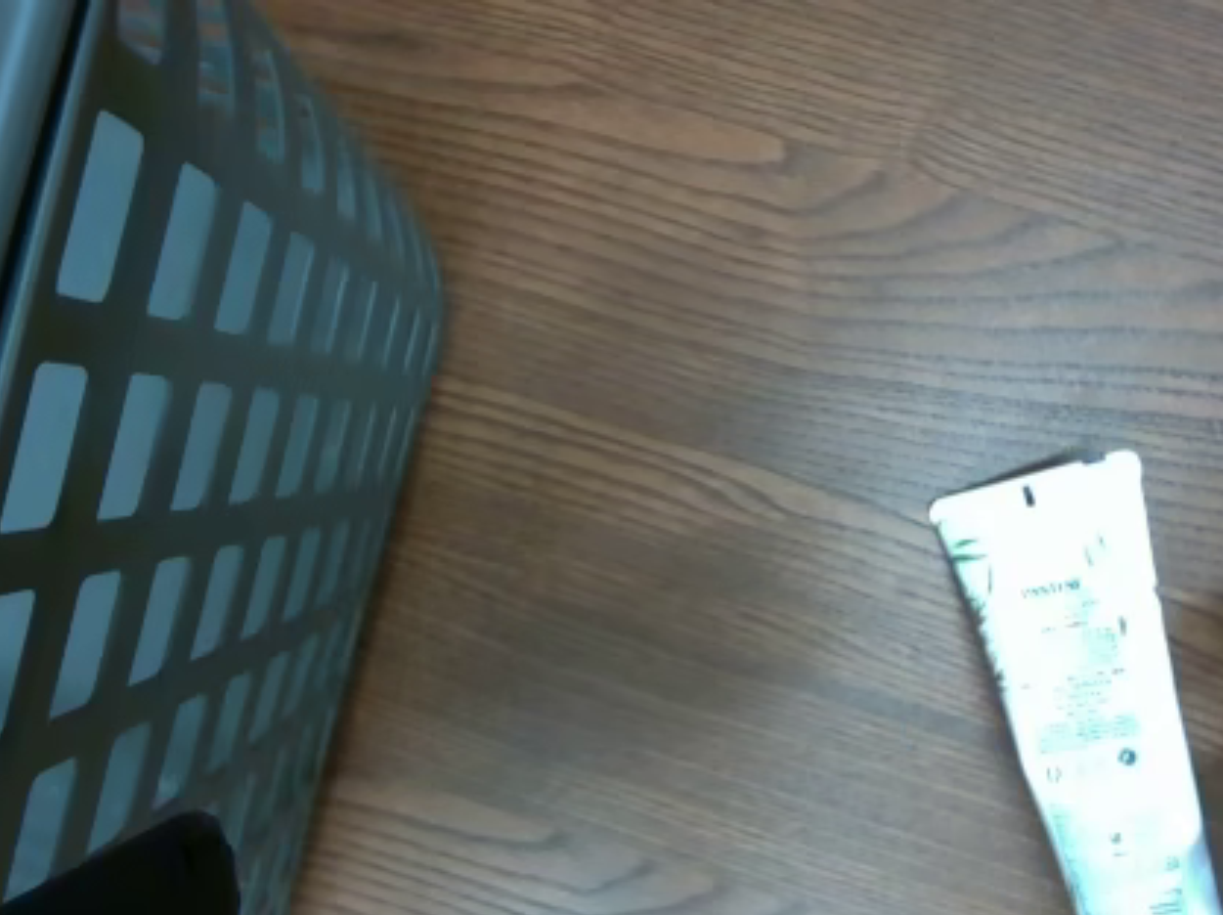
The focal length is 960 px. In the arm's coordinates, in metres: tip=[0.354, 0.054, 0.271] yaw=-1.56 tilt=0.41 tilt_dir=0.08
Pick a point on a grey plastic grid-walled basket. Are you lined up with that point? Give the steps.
Grey plastic grid-walled basket: pixel (189, 397)
Spot straight below the gripper: (735, 586)
Error right in the picture: about -0.101 m
Error up in the picture: about 0.054 m
Picture right, in the arm's axes = (cos(yaw), sin(yaw)) = (cos(-1.56), sin(-1.56)) = (0.011, -1.000)
Picture up, in the arm's axes = (-sin(yaw), cos(yaw)) = (1.000, 0.011)
Move = error right * picture right + error up * picture up = -0.101 * (0.011, -1.000) + 0.054 * (1.000, 0.011) = (0.053, 0.102) m
Goal = tip + move = (0.354, 0.054) + (0.053, 0.102) = (0.407, 0.156) m
Length of the move = sqrt(0.053^2 + 0.102^2) = 0.115 m
Lined up (within 0.02 m)? 0.115 >= 0.02, so no
